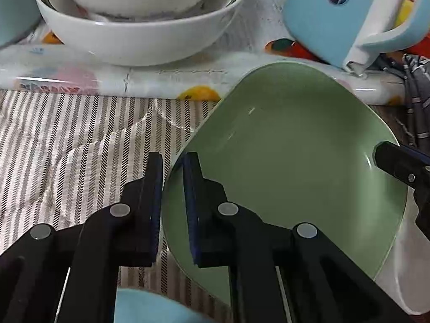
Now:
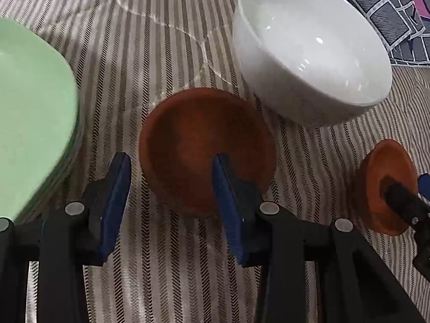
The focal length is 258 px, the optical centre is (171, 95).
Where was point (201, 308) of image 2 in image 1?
out of view
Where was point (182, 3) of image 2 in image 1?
hidden
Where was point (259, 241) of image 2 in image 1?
on the gripper
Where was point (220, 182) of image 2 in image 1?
on the gripper
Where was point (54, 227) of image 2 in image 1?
on the gripper
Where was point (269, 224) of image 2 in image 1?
on the gripper
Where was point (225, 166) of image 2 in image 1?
on the gripper
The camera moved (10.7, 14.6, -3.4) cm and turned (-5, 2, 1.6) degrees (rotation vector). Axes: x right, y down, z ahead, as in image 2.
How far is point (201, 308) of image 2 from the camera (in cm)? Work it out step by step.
In image 1: out of view, so can't triangulate
Depth ≈ 10.5 cm
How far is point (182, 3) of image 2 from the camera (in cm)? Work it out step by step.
In image 1: hidden, so can't triangulate
Depth ≈ 22.3 cm
